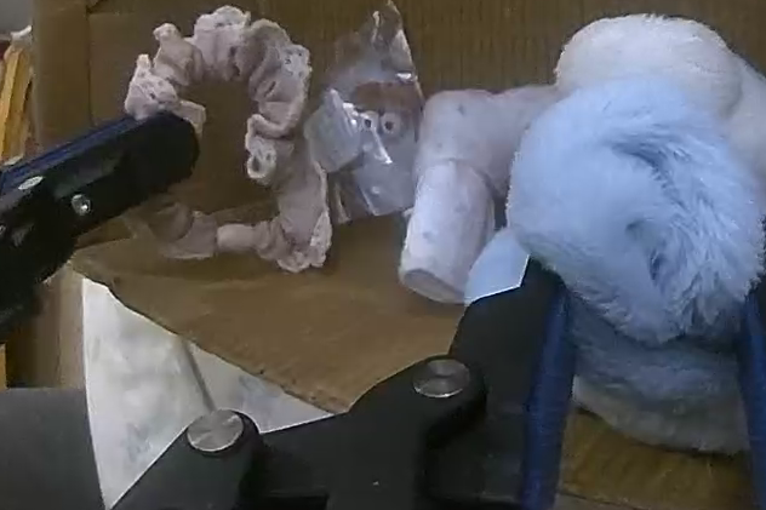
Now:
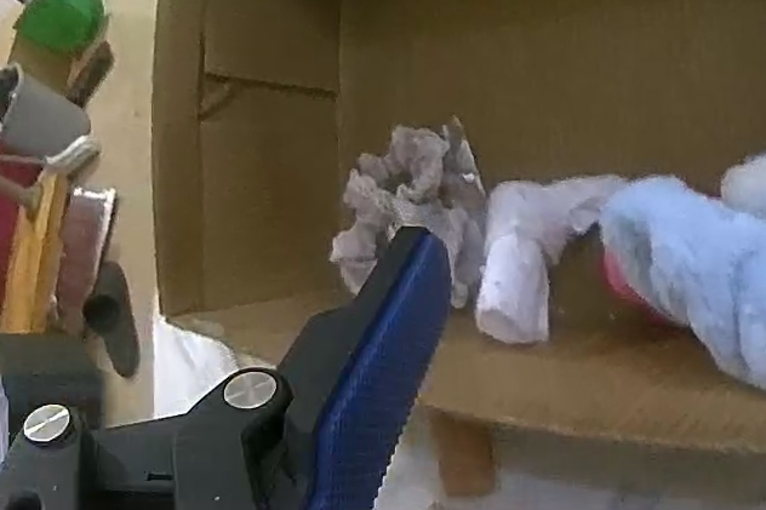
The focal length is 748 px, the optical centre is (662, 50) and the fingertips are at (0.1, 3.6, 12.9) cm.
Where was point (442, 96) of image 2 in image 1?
out of view
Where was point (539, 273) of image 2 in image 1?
[484, 217]
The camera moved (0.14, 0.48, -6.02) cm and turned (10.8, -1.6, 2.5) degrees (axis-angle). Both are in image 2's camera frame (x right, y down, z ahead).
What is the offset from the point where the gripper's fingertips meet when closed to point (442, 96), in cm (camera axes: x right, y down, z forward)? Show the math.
Same point in image 1: out of view, so can't triangulate
Estimated depth ≈ 30.7 cm
Right of the camera ≈ -9.3 cm
Down from the camera ≈ 1.9 cm
Offset = (right, down, depth) - fingertips = (-9.3, 1.9, 30.7) - (0.1, 3.6, 12.9) = (-9.4, -1.7, 17.8) cm
Is that point where the fingertips would close? no
